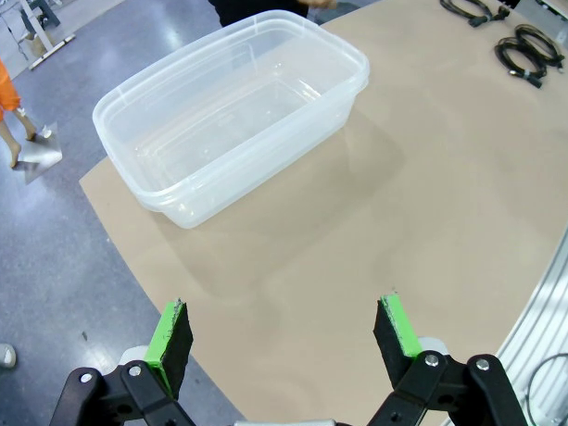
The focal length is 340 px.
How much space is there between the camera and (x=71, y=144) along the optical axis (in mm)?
1700

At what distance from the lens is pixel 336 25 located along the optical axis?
62.5 centimetres

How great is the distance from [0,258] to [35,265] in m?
0.319

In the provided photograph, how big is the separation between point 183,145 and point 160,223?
123mm

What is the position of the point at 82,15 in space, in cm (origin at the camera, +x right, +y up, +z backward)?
(-198.5, 198.0, -248.9)

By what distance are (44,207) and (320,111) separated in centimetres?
176.6

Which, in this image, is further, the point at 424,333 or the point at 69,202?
the point at 69,202

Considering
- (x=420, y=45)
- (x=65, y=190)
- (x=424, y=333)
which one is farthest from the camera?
(x=65, y=190)

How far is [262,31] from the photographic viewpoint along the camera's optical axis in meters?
0.470

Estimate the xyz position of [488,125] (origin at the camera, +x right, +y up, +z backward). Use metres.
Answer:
(0.356, 0.155, -0.497)

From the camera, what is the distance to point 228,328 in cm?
36.6

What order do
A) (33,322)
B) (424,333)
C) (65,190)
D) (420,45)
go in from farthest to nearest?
(65,190)
(33,322)
(420,45)
(424,333)

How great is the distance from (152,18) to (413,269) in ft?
9.126

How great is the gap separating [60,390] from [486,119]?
173.5 cm

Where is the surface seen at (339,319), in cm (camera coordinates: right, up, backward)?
(6.4, -12.2, -36.7)

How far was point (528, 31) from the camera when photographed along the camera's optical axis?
65.2 centimetres

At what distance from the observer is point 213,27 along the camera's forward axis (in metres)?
2.122

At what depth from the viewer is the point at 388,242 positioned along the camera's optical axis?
1.339 feet

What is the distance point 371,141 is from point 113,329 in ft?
4.208

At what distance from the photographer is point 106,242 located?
4.648ft

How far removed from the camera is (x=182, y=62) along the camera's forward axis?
0.429 meters

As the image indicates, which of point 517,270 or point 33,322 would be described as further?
point 33,322

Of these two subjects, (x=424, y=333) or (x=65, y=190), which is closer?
(x=424, y=333)
